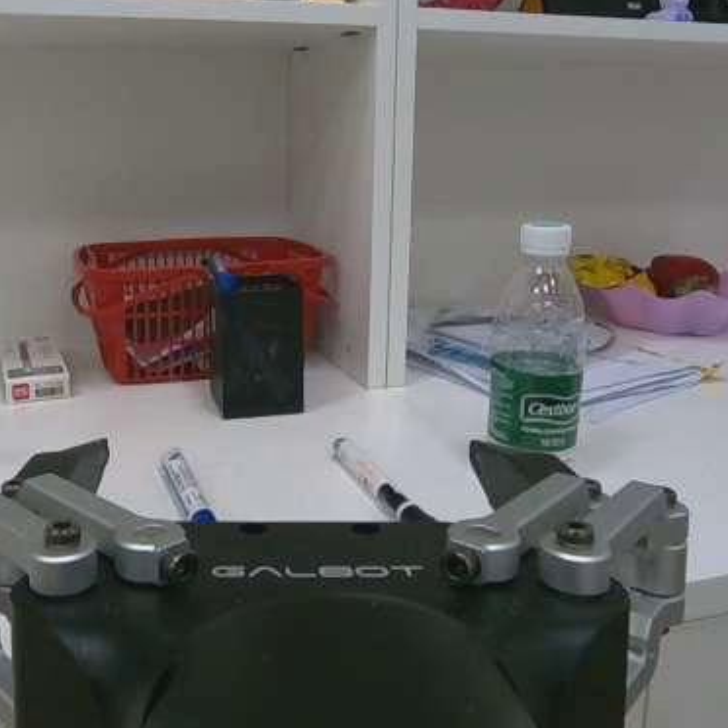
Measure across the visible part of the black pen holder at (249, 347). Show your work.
Actual size ≈ 7.4 cm
Opposite edges: (214, 347), (302, 347)
Apparent size = 302 − 214 = 88 px
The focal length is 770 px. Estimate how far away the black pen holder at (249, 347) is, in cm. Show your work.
Distance from the camera = focal length × actual size / apparent size = 770 × 7.4 / 88 = 64.8 cm
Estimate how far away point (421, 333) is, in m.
0.79
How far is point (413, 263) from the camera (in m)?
0.97
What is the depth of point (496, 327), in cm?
52.4
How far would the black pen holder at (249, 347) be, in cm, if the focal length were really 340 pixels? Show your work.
Distance from the camera = focal length × actual size / apparent size = 340 × 7.4 / 88 = 28.6 cm
